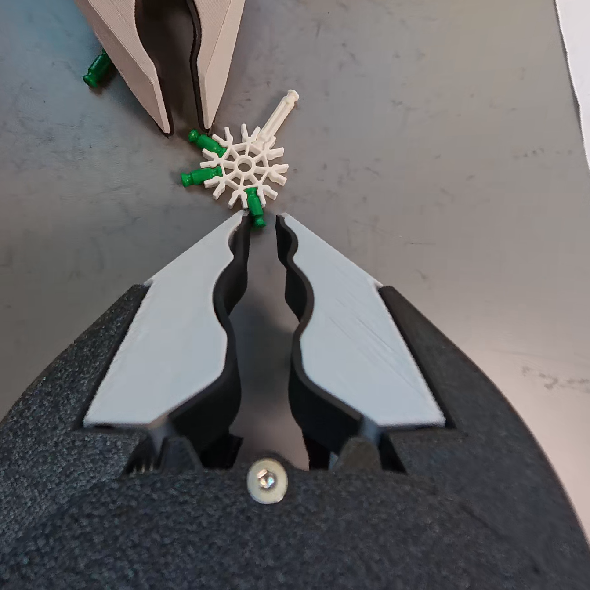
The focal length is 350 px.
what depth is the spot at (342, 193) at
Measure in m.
0.160 meters.
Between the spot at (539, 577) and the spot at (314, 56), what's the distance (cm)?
18.7 centimeters.
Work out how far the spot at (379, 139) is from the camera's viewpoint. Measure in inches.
6.5 inches.
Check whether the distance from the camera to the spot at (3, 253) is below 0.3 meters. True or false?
True.
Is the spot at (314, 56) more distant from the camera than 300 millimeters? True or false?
False.
